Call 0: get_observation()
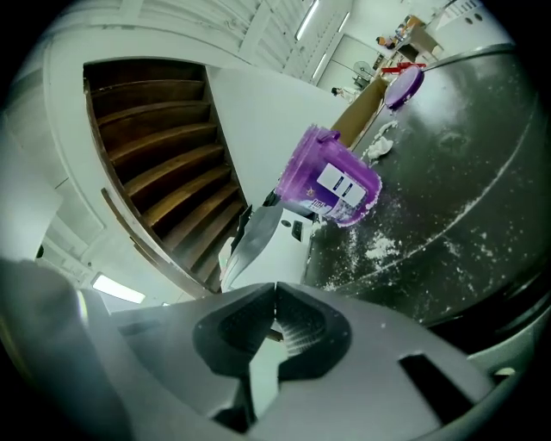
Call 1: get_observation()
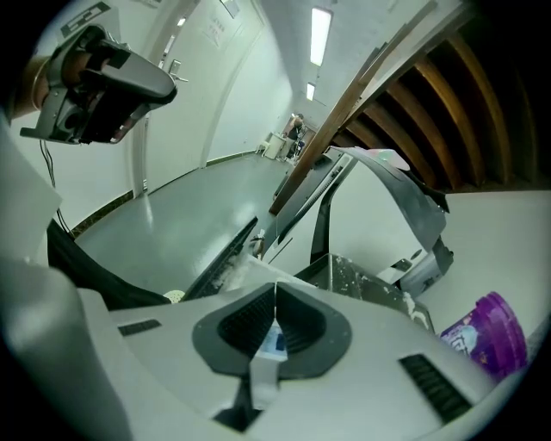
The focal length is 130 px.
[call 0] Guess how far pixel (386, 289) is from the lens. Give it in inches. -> From the look of it, pixel (386, 289) is 4.0 inches from the camera.
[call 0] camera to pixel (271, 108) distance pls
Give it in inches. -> Pixel (271, 108) sits 42.9 inches from the camera.
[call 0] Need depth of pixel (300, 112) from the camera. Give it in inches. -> The estimated depth of pixel (300, 112) from the camera is 41.3 inches.
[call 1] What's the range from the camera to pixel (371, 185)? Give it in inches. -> From the lens, pixel (371, 185) is about 13.2 inches away.
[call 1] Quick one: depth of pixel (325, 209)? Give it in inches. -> Pixel (325, 209) appears at a camera distance of 18.9 inches.
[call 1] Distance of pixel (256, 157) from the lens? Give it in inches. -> Pixel (256, 157) sits 133.1 inches from the camera.
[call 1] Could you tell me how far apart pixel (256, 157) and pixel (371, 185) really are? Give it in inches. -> Pixel (371, 185) lies at a distance from pixel (256, 157) of about 138.4 inches.
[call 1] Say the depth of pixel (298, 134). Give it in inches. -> The camera sees pixel (298, 134) at a depth of 141.8 inches.
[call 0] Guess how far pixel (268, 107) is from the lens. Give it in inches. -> The camera sees pixel (268, 107) at a depth of 42.9 inches.
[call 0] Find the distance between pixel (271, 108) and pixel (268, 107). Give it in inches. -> Straight-line distance, pixel (271, 108) to pixel (268, 107): 1.5 inches.
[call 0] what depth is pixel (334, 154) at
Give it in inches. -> The camera is separated from pixel (334, 154) by 7.1 inches.
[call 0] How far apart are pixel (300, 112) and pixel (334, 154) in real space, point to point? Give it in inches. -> A straight line from pixel (300, 112) to pixel (334, 154) would be 50.4 inches long.
